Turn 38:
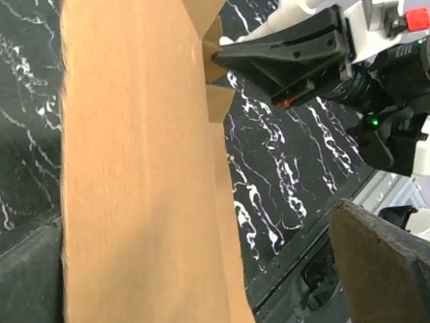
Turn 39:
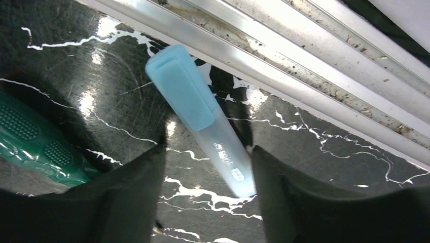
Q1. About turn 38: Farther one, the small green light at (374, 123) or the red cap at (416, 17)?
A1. The small green light.

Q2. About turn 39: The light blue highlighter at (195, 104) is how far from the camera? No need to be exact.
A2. 119 mm.

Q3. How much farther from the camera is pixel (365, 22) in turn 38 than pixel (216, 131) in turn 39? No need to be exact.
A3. 258 mm.

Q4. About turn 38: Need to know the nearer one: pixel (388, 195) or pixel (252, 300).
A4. Pixel (252, 300).

